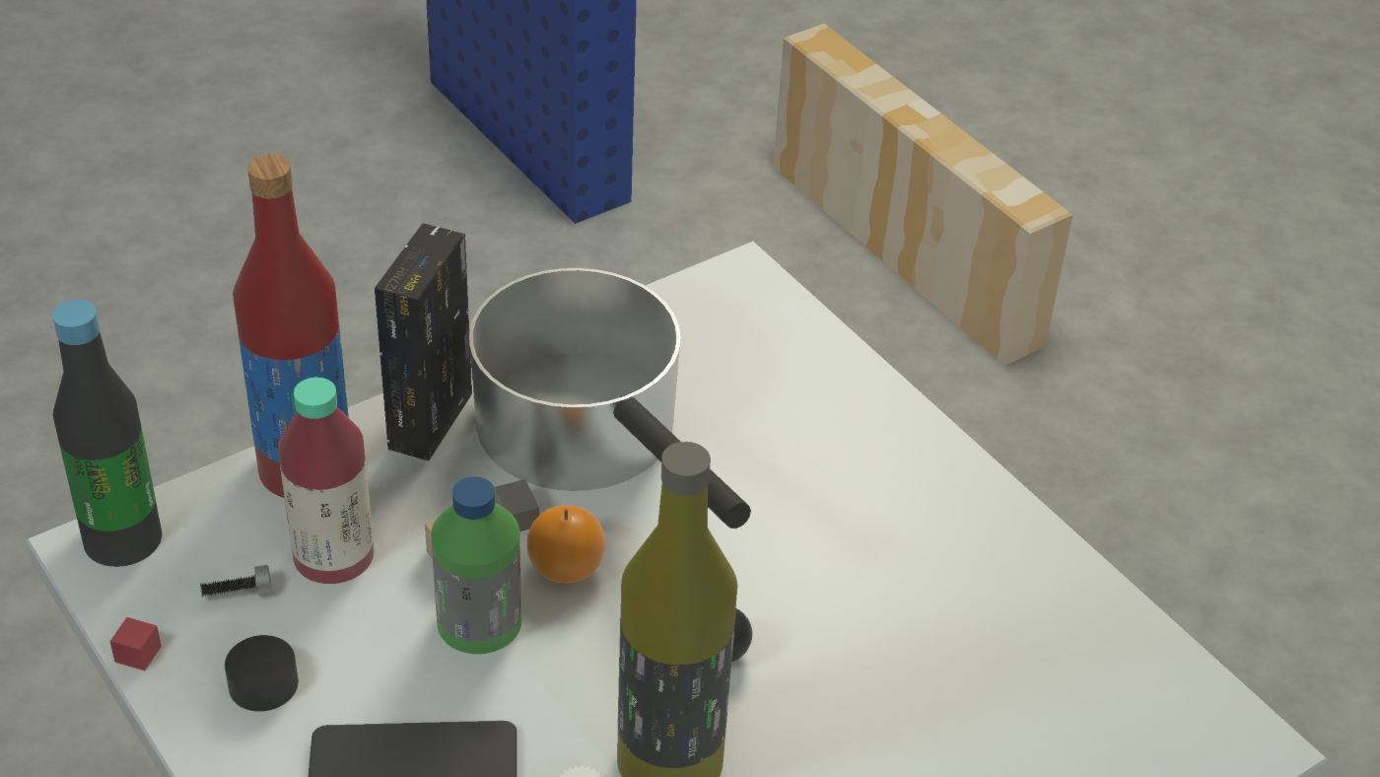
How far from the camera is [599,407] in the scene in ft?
5.233

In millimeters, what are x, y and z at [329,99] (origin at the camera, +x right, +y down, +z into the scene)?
(-579, -465, 3301)

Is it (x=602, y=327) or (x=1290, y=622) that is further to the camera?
(x=1290, y=622)

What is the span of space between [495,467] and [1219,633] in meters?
1.212

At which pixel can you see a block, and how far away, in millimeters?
(135, 644), 1490 millimeters

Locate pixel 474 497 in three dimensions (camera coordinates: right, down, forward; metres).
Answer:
(-0.152, 0.077, 1.452)

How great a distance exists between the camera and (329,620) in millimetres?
1546

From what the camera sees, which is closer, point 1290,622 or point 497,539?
point 497,539

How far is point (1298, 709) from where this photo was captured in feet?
8.054

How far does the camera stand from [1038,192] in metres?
2.784

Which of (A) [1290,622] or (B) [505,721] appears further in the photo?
(A) [1290,622]

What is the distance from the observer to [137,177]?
312.9 cm

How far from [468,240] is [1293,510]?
1236 millimetres

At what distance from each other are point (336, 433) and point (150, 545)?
20.4cm

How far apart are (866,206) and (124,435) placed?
5.567 ft

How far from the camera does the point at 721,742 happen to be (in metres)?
1.424

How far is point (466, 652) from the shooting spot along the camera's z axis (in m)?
1.527

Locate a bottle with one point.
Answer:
(282, 316)

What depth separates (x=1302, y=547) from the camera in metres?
2.652
